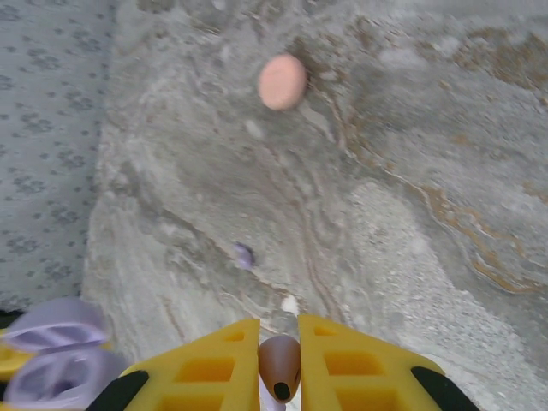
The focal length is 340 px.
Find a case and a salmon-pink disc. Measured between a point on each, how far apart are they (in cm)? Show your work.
Case: pixel (69, 372), depth ~ 13.3 cm
Salmon-pink disc: pixel (282, 79), depth ~ 29.5 cm
Difference in the image plane ~ 20.0 cm
Depth difference = 29.5 - 13.3 = 16.2 cm
Distance = sqrt(difference in the image plane**2 + depth difference**2) = sqrt(20.0**2 + 16.2**2) = 25.7 cm
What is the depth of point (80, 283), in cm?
71.8
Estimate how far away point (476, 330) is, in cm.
20.1
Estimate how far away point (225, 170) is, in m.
0.374
